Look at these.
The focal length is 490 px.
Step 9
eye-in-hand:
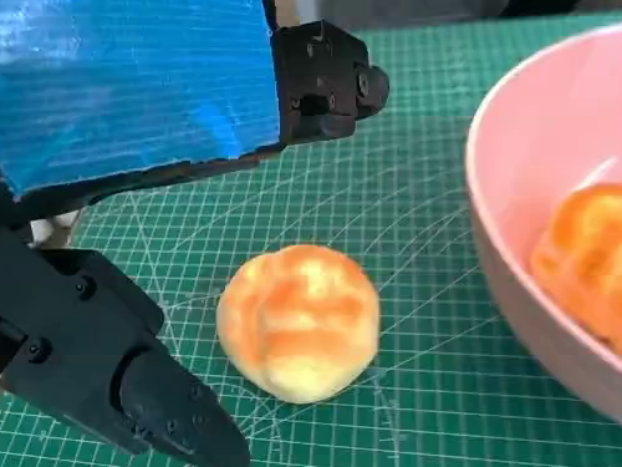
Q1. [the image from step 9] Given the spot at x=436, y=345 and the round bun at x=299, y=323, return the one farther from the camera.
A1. the spot at x=436, y=345

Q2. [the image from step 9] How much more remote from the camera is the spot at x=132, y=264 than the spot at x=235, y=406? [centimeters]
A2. approx. 5.8 cm

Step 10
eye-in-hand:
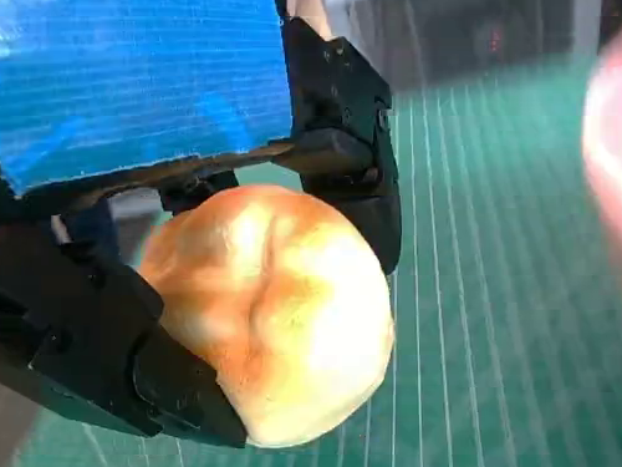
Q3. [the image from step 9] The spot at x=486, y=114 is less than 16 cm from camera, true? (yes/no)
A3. no

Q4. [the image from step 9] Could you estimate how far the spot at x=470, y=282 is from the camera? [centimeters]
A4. approx. 27.1 cm

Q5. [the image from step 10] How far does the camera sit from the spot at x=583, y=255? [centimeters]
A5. approx. 21.3 cm

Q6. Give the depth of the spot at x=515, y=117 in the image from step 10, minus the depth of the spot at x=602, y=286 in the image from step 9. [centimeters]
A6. 9.8 cm

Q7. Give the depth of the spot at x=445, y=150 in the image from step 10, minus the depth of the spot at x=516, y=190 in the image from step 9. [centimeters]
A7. 4.2 cm

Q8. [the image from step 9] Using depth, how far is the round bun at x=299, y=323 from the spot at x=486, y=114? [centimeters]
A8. approx. 12.3 cm

